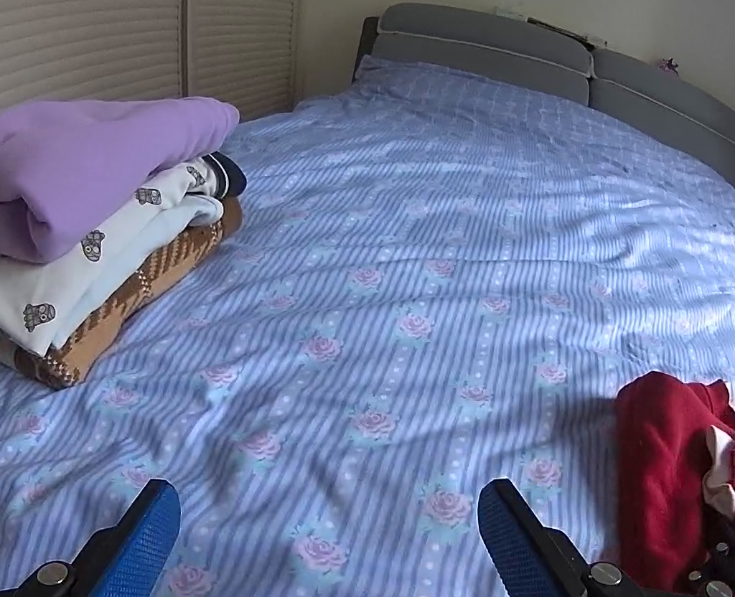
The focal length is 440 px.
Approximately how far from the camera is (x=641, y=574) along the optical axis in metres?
0.163

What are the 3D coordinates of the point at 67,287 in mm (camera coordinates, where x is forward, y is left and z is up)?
(213, 172, 13)

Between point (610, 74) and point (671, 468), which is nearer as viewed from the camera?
point (671, 468)

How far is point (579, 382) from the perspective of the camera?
283mm

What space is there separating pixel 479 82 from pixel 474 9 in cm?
68.6

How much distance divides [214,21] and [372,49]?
25.39 inches

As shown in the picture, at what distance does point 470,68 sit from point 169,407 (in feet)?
5.611

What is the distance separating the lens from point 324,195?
478mm

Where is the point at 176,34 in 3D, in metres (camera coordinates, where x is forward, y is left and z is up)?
(1.180, 0.597, 0.915)

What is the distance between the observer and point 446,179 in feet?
1.873

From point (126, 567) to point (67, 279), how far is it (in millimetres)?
205

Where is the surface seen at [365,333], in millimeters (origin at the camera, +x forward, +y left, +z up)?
(298, 1, -24)

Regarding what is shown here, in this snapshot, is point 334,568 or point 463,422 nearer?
point 334,568

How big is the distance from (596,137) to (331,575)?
1.385 meters

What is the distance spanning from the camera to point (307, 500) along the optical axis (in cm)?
19.4

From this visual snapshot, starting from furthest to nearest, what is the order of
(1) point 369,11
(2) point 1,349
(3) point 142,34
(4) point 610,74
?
(1) point 369,11 > (4) point 610,74 > (3) point 142,34 > (2) point 1,349

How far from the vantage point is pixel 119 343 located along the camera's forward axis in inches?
11.04

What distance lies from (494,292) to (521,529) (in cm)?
28.3

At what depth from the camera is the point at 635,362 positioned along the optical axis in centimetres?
30.7

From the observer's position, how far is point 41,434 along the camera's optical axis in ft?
0.674

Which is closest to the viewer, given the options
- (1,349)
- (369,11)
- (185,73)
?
(1,349)

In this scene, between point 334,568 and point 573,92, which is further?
point 573,92

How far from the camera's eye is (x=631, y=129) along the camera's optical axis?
4.380 ft
